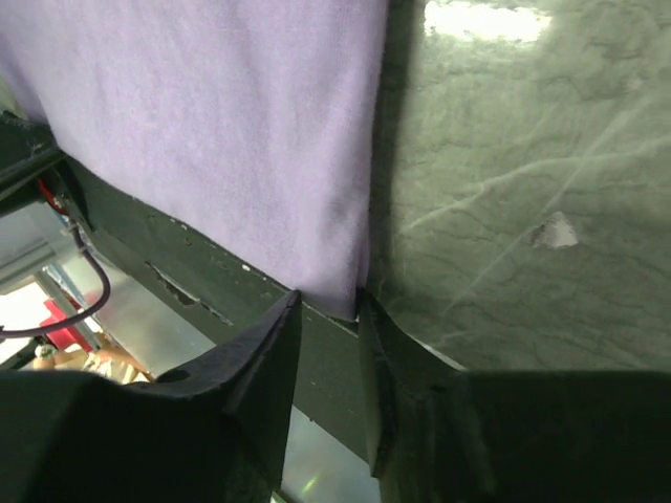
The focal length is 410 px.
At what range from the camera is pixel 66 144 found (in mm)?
262

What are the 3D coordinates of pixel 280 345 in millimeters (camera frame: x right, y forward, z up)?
(-16, 106, -25)

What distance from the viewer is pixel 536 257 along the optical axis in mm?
93

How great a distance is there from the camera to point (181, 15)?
0.391 ft

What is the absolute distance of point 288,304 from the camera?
0.13 meters

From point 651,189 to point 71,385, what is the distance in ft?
0.28

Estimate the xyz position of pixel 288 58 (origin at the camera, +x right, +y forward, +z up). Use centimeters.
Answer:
(-1.3, 9.9, 4.6)

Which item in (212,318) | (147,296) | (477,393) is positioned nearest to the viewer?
(477,393)

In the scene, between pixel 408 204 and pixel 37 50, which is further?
pixel 37 50

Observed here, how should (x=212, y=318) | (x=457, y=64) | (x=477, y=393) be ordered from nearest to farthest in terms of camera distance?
(x=477, y=393), (x=457, y=64), (x=212, y=318)

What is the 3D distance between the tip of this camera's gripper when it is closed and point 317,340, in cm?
5.2

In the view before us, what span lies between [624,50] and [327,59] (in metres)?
0.06

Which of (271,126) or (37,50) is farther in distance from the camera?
(37,50)

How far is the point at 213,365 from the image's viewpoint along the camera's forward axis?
0.08m

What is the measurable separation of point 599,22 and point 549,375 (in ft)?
0.19

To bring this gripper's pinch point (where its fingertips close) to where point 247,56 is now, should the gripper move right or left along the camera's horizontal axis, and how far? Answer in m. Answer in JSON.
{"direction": "left", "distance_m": 0.020}

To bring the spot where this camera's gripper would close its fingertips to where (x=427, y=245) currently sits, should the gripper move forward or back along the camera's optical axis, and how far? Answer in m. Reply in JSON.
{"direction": "back", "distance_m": 0.036}

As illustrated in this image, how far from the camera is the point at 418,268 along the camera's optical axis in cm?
12.1

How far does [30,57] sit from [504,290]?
0.28 meters

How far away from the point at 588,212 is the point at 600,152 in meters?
0.01

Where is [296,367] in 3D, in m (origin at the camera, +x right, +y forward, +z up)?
(-0.016, 0.141, -0.040)

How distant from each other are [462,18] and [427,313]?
84 mm

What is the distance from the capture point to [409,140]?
0.320 ft

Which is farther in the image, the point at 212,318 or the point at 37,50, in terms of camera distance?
the point at 212,318

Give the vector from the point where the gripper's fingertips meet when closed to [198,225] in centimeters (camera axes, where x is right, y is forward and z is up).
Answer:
(-6.4, 4.6, 3.0)

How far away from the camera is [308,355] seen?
212mm

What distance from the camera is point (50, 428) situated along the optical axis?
0.03 m
